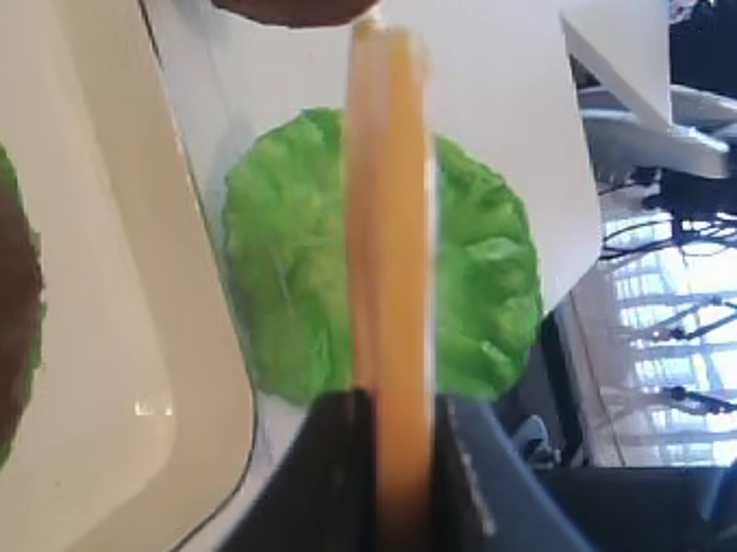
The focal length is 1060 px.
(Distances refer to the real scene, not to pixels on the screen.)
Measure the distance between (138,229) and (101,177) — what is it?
19 millimetres

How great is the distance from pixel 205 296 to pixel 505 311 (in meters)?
0.098

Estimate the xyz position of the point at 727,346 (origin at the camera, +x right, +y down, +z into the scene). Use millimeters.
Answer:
(1247, 244, 3717)

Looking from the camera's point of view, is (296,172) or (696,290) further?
(696,290)

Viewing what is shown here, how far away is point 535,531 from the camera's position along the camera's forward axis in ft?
0.291

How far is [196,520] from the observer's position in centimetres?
31.5

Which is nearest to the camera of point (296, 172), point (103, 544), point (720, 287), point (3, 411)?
point (3, 411)

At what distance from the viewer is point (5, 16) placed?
0.297 metres

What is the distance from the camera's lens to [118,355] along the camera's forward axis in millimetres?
325

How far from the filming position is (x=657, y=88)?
1.172m

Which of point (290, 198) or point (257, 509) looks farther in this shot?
point (290, 198)

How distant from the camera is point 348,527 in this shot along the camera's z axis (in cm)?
9.0

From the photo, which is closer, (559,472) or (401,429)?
(401,429)

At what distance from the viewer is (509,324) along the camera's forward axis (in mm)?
355

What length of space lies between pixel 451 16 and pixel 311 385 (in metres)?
0.269

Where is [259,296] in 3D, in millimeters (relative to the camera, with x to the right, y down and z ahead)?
(-37, 7, 366)

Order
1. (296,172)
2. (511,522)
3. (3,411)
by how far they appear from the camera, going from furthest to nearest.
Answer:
(296,172) > (3,411) > (511,522)

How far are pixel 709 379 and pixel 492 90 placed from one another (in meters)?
3.362

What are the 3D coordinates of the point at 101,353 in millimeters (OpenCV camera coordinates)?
(-79, 22, 319)

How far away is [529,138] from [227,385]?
36.3 centimetres

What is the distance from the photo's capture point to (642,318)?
3.772 meters

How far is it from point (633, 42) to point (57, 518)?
0.933 metres

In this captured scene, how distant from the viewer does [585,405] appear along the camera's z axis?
334.3 centimetres
